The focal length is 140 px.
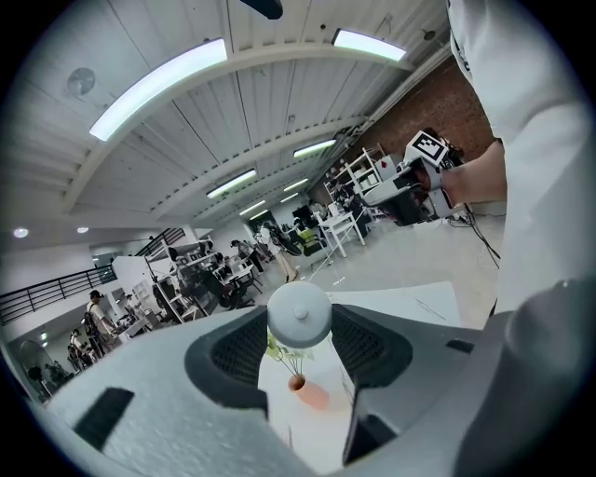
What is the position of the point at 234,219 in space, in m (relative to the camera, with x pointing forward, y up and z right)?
(5.044, 0.671, -2.388)

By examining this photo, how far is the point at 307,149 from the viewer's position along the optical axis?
3.006 metres

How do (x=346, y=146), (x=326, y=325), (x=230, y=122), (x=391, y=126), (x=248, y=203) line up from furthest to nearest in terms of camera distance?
(x=248, y=203)
(x=346, y=146)
(x=391, y=126)
(x=230, y=122)
(x=326, y=325)

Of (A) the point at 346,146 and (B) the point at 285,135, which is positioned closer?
(B) the point at 285,135

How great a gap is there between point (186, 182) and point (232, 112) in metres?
1.693

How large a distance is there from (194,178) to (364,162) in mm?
4519

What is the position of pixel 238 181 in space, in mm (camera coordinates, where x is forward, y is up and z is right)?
(2831, 1225, -1277)

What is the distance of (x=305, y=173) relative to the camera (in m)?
5.114

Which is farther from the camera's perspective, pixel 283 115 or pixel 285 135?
pixel 285 135

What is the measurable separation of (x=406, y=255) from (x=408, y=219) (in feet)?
7.118

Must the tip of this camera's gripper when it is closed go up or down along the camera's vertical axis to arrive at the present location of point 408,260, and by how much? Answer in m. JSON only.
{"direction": "down", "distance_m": 0.283}

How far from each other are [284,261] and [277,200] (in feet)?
9.301

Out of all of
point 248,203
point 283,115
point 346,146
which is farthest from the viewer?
point 248,203

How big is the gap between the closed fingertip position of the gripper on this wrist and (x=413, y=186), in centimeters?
25.6

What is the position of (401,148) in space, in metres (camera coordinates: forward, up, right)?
(2.665, 2.197, 2.590)

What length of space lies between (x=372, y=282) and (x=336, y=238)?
3.945 feet

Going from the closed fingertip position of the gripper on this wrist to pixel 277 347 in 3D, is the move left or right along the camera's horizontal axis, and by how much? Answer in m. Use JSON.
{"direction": "left", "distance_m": 0.045}

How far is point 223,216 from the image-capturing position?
191.70 inches

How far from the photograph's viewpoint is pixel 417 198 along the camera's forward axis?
21.4cm

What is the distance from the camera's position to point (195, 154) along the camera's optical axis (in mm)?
1767

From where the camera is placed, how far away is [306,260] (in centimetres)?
390.0

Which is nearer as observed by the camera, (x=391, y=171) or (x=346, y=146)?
(x=391, y=171)

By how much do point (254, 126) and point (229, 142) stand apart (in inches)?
19.84

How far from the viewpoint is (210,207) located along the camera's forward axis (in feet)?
13.892

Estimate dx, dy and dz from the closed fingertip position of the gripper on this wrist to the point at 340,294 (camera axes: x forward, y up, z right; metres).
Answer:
(0.558, -0.241, 0.211)

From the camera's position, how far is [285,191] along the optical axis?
5.115 meters

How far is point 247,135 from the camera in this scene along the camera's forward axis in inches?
82.18
